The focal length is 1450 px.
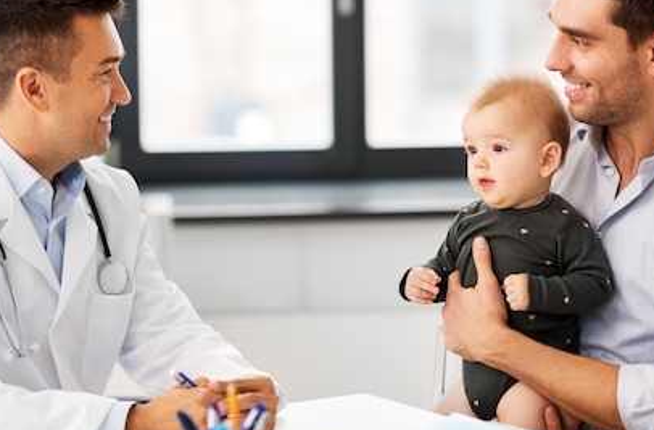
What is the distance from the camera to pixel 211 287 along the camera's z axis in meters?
3.46

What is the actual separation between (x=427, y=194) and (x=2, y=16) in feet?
5.60

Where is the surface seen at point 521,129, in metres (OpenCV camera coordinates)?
(0.27, -0.12, 2.01)

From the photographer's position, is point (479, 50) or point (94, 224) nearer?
point (94, 224)

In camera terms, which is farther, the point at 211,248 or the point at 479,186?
the point at 211,248

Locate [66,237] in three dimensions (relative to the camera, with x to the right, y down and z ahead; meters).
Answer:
(-0.36, 0.03, 2.03)

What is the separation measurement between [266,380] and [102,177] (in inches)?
19.5

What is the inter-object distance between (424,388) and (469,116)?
4.98 feet

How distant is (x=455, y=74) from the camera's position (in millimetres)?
3898

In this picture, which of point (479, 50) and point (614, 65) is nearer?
point (614, 65)

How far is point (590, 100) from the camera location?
2.03 metres

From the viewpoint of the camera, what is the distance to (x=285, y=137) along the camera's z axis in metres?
3.91

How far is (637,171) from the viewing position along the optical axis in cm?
207

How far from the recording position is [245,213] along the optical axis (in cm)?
340

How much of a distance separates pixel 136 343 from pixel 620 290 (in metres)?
0.71

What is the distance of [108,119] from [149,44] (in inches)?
67.3

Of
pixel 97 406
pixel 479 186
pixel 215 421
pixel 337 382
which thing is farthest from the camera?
pixel 337 382

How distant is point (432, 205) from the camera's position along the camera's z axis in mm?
3445

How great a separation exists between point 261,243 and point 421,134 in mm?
681

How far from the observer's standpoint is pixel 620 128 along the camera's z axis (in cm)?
208

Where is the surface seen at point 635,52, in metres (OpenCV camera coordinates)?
(0.43, -0.23, 2.02)

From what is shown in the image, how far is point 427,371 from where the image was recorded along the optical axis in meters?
3.43

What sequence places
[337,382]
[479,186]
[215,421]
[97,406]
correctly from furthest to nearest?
[337,382] > [479,186] > [97,406] > [215,421]
